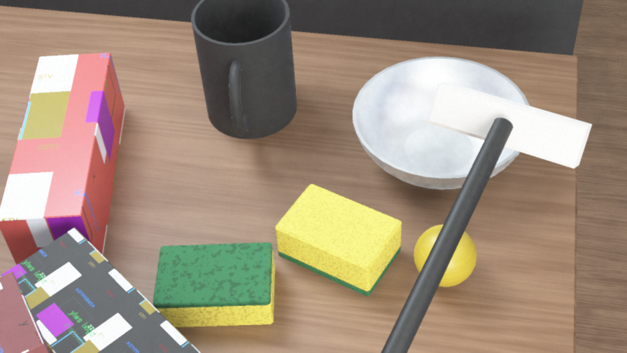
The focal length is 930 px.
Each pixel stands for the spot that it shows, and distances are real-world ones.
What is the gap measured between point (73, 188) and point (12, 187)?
0.166 feet

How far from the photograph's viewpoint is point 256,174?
0.849 meters

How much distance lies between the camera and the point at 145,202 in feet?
2.725

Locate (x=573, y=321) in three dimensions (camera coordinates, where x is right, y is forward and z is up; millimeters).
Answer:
(203, 723, -113)

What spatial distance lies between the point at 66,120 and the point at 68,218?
112mm

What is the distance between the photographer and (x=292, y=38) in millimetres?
982

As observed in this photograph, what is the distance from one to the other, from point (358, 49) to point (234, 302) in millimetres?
358

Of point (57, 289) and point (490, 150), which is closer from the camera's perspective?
point (490, 150)

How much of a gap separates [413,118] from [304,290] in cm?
21.8

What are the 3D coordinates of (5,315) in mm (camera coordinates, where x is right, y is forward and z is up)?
(-185, 556, -83)

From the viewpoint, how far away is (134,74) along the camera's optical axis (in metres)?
0.954

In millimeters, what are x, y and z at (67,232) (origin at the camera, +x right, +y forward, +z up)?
(-197, 741, -45)

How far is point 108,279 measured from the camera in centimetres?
68.2

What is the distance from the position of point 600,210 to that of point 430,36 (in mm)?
872

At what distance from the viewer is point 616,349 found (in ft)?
5.391

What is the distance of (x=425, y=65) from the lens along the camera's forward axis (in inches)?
34.51

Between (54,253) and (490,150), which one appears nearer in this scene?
(490,150)

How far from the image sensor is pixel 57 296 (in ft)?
2.210

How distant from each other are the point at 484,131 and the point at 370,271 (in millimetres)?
218

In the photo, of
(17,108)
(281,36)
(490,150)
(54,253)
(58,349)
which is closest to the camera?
(490,150)

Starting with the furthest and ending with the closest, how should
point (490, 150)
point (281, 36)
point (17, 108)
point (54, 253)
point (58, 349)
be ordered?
point (17, 108) → point (281, 36) → point (54, 253) → point (58, 349) → point (490, 150)

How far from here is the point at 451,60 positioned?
0.872 metres
